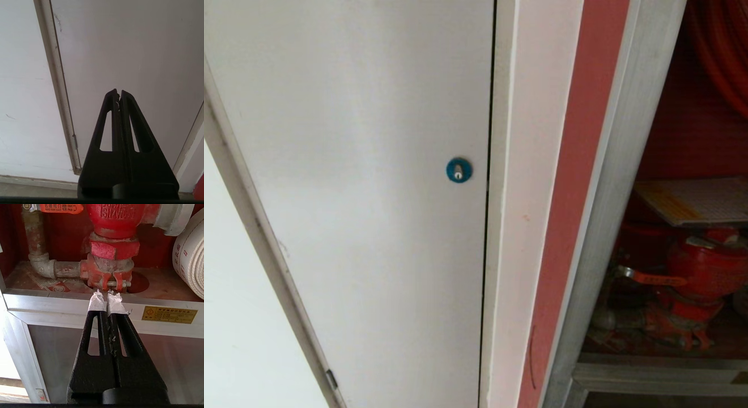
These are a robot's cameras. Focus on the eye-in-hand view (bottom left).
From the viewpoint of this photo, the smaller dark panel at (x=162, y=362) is 17.1 inches away.
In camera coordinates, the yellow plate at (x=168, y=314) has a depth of 13.3 inches.
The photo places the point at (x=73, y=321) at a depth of 14.4 inches.
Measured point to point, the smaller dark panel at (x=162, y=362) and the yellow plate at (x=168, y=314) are 6.0 inches apart.
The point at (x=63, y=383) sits 21.2 inches from the camera.
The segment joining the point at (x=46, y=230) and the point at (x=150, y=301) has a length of 9.6 inches.
